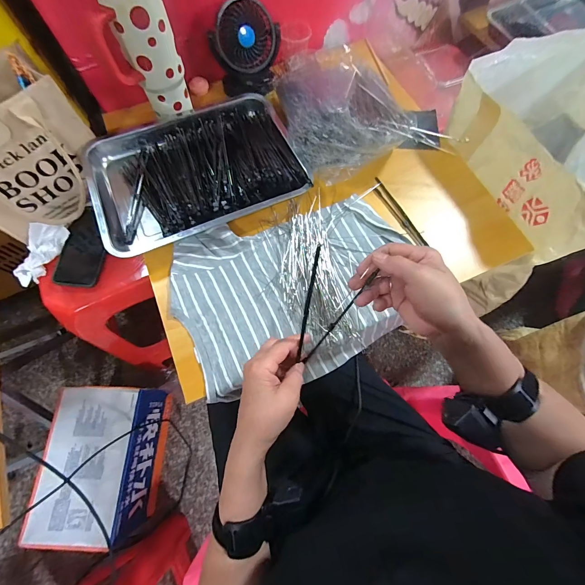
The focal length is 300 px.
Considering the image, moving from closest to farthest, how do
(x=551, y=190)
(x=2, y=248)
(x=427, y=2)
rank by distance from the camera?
(x=551, y=190) < (x=427, y=2) < (x=2, y=248)

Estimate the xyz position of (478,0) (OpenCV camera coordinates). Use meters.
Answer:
(0.479, -0.752, 0.762)

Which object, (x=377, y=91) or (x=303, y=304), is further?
(x=377, y=91)

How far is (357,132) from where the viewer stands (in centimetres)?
44.9

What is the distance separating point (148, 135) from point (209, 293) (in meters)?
0.335

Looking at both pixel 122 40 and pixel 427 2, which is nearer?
pixel 122 40

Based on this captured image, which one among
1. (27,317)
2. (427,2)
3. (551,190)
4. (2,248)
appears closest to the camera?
(551,190)

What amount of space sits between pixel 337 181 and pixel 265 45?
0.289m

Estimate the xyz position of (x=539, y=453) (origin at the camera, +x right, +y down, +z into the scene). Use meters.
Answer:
(0.263, 0.172, 0.316)

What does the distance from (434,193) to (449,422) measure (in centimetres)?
38.6

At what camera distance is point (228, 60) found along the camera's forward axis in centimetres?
54.2

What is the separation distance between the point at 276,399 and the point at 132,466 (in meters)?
0.619

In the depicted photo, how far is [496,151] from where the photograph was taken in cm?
48.8

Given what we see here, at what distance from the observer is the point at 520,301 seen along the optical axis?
1.229m

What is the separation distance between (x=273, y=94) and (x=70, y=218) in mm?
479

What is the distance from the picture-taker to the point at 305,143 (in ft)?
1.622

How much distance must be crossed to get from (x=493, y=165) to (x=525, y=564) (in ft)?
1.746

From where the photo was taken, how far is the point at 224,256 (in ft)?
1.569

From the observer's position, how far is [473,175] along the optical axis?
536mm

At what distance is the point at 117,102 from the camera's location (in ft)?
1.948

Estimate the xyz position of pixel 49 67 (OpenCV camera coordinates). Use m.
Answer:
(-0.427, -0.395, 0.519)

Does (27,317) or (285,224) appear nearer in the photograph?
(285,224)

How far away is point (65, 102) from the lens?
458 mm
